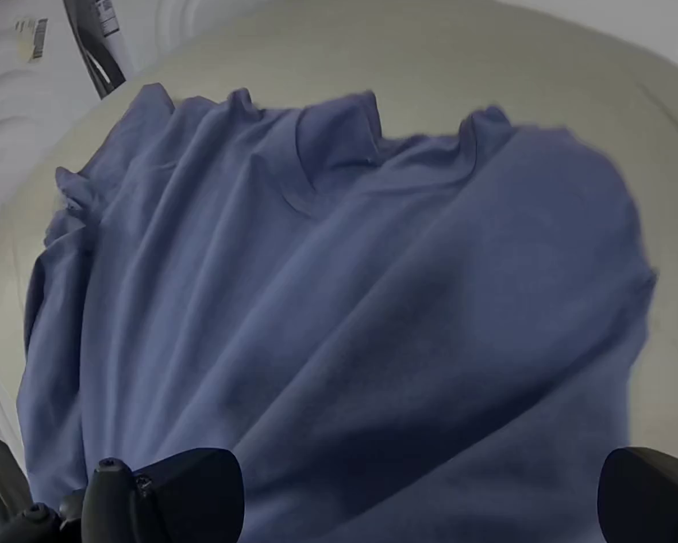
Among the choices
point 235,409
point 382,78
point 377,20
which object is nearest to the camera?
point 235,409

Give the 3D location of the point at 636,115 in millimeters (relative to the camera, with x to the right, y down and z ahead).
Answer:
(327, -197, 240)

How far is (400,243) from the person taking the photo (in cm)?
15.8

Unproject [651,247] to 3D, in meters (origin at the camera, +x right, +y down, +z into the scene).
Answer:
(0.205, -0.021, 0.147)

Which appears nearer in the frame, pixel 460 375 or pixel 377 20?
pixel 460 375

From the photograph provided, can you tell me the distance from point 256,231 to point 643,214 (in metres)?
0.268

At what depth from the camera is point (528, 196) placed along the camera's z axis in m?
0.135

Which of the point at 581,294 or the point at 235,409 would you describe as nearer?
the point at 581,294

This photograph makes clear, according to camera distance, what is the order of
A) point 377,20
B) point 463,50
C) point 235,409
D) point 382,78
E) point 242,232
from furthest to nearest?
point 377,20 → point 463,50 → point 382,78 → point 242,232 → point 235,409

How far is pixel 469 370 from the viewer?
115 mm

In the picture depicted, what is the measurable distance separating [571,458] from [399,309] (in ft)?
0.320

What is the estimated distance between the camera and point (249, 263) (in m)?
0.181

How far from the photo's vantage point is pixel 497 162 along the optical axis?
0.149m

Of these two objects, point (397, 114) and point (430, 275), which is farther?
point (397, 114)

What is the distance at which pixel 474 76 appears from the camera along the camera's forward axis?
0.931 ft

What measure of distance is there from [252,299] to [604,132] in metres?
0.331

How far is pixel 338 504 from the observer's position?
4.27 inches

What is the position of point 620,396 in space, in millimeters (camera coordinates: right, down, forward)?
(125, 57, 101)

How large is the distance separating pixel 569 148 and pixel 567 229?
0.059 meters

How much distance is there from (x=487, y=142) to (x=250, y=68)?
1.031 ft

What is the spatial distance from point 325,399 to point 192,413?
0.072 meters

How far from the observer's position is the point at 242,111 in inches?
10.35

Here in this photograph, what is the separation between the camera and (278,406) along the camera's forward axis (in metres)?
0.123
